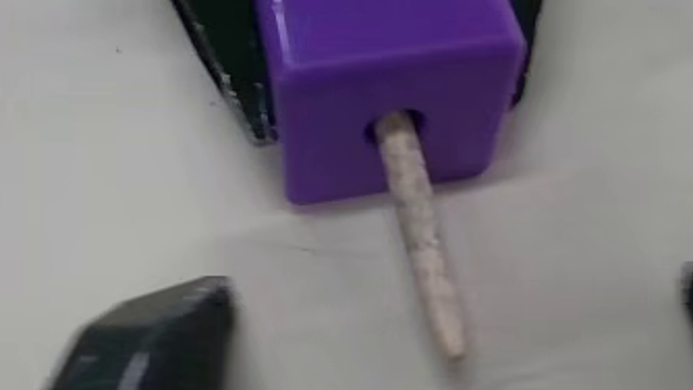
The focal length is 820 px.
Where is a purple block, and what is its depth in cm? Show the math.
Position in the image: (384, 9)
Edge pixels: (266, 51), (510, 12)
Span in the image = √((510 − 266)² + (51 − 12)²) = 247 px
Real span ≈ 2.8 cm
Distance from the camera = focal length × real span / span in the image = 820 × 2.8 / 247 = 9.3 cm
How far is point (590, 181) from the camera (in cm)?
10.9
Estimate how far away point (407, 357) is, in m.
0.098
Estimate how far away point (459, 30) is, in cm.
9.3
